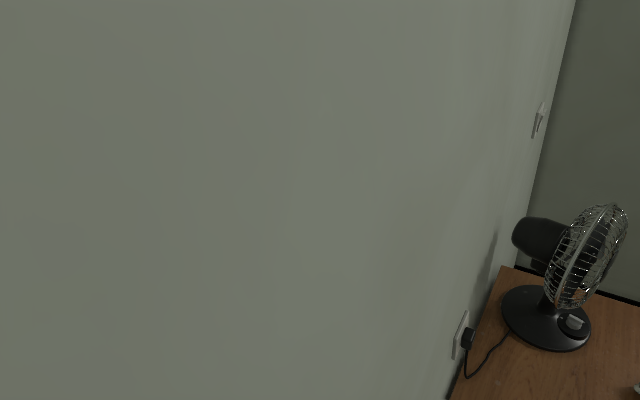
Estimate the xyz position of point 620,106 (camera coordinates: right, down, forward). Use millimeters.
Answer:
(1144, -356, 1255)

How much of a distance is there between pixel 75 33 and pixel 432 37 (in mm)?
247

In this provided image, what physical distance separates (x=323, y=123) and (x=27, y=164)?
0.401 ft

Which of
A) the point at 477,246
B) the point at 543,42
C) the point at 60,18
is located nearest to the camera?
the point at 60,18

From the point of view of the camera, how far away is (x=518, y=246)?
817mm

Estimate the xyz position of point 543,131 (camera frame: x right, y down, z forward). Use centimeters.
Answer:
(92.4, -28.3, 136.4)

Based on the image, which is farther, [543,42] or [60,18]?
[543,42]

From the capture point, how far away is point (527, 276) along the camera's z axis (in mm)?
1036

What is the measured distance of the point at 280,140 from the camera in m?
0.151

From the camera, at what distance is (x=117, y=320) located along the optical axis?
110mm

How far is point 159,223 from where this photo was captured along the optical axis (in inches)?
4.47

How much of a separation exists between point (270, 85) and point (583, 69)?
1584mm

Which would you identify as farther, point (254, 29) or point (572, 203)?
point (572, 203)

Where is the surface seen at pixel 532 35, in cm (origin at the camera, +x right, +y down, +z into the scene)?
(40.1, -31.0, 62.2)

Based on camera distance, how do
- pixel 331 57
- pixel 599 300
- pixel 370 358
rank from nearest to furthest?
1. pixel 331 57
2. pixel 370 358
3. pixel 599 300

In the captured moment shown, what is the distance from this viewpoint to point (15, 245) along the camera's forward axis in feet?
0.275

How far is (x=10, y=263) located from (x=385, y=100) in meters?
0.203

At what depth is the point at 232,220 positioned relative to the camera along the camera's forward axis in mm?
139

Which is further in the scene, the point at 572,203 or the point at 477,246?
the point at 572,203

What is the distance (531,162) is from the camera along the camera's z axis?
1247mm

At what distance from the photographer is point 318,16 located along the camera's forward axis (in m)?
0.152

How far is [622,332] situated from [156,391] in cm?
114.4

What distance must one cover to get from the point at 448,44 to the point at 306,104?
0.652 ft
